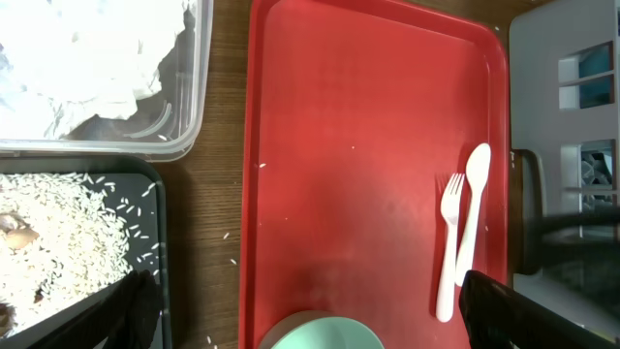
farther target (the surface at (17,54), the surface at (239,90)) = surface at (239,90)
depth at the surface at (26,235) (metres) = 0.210
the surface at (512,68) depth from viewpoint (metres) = 0.382
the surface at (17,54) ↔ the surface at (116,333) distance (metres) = 0.209
